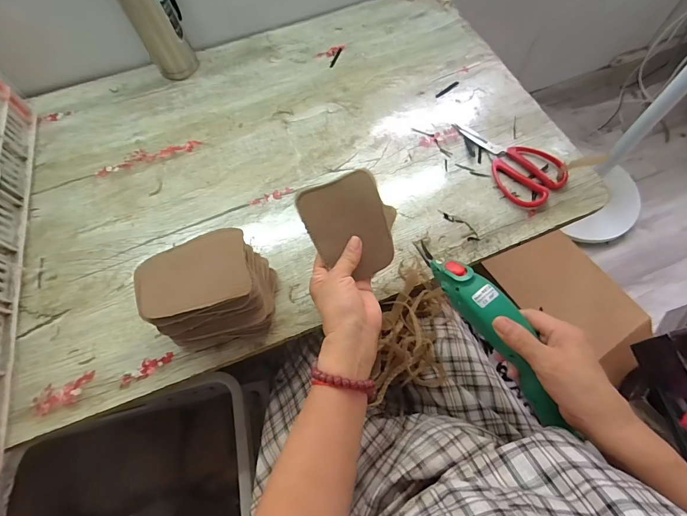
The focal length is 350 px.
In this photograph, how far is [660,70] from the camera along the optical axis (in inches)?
45.47

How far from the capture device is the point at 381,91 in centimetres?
63.2

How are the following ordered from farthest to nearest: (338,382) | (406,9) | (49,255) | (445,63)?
(406,9) → (445,63) → (49,255) → (338,382)

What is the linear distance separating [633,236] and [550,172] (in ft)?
2.51

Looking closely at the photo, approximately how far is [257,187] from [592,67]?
1.42 meters

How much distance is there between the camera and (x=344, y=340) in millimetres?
340

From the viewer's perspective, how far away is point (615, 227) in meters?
1.05

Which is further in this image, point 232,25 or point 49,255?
point 232,25

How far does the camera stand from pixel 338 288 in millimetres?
361

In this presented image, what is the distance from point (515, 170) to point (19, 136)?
0.82 m

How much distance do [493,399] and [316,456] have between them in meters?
0.24

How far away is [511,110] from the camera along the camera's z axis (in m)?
0.59

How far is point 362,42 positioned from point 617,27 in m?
1.05

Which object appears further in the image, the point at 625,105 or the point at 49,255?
the point at 625,105

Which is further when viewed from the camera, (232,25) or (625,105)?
(625,105)

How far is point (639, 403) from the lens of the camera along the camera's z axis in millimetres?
790

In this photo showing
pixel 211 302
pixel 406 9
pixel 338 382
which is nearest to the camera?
pixel 338 382

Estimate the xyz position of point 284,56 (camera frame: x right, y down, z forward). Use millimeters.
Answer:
(-114, -394, 694)

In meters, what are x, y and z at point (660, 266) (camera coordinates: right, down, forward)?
(0.934, 0.025, 1.003)

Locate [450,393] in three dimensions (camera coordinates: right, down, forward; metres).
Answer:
(0.132, 0.165, 0.428)

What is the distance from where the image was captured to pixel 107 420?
2.097 ft

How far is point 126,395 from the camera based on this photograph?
44.3 cm

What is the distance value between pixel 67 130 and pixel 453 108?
0.68 metres
